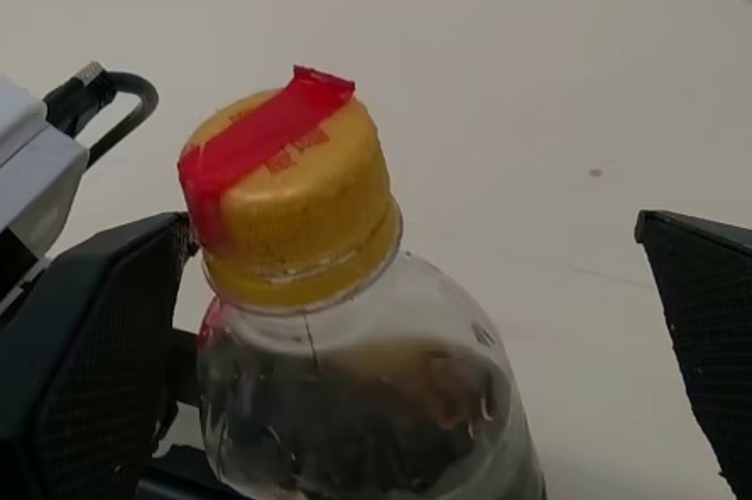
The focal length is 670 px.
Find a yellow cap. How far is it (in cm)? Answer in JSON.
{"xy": [311, 220], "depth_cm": 8.8}
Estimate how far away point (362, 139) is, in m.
0.09
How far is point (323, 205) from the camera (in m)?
0.09
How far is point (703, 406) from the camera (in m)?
0.09
